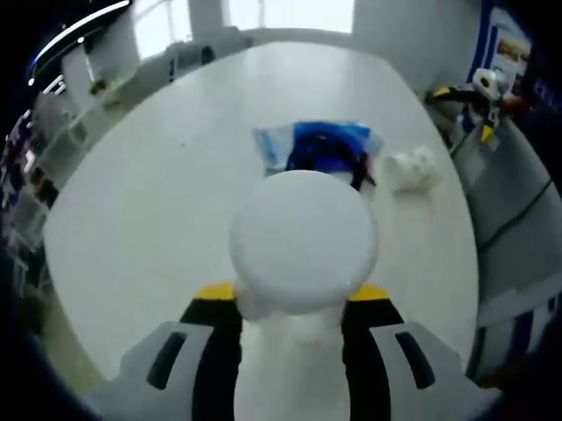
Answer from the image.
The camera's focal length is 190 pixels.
**How far away does point (337, 51) sit from the point where this was shot?
[a] 1088 millimetres [b] 695 millimetres [c] 2664 millimetres [d] 1703 millimetres**
a

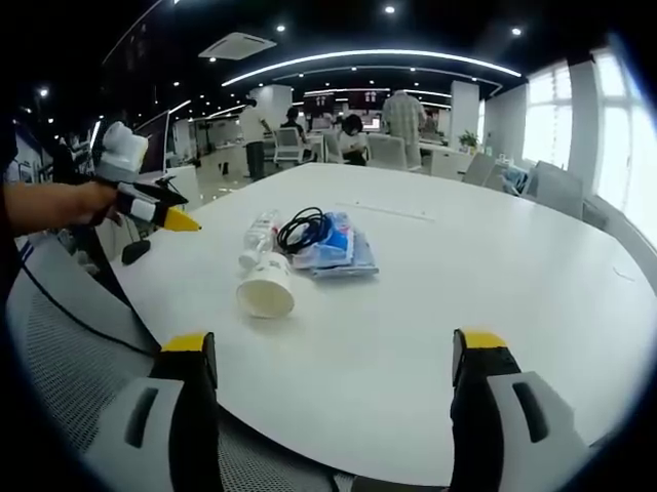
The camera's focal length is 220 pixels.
**How far away does point (225, 83) sit from the point where this was shot?
[a] 4146 millimetres [b] 2477 millimetres**
a

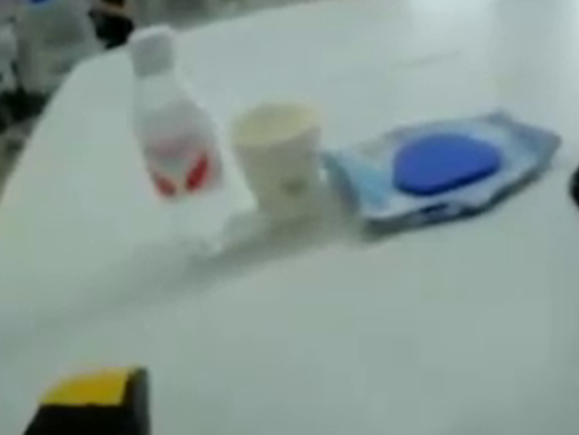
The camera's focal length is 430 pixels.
**How far away does point (61, 7) sit from the point where this was shot?
[a] 2012 millimetres [b] 1362 millimetres [c] 921 millimetres**
a

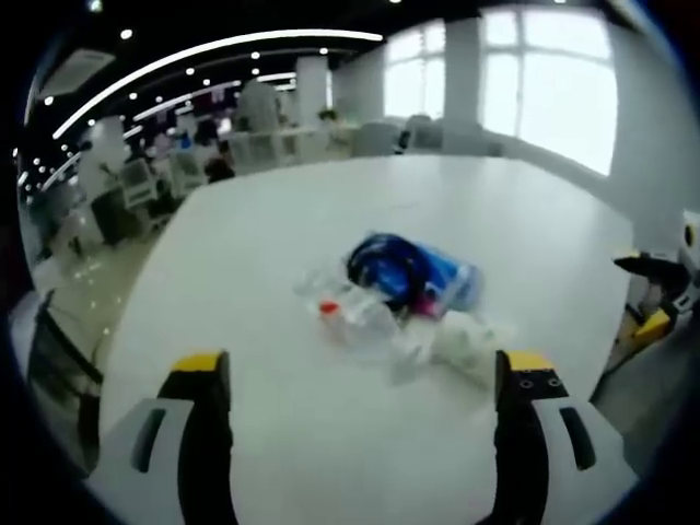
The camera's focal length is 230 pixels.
**How far away does point (372, 257) sit from the point where this was shot?
[a] 1006 millimetres [b] 336 millimetres [c] 582 millimetres [d] 195 millimetres**
b

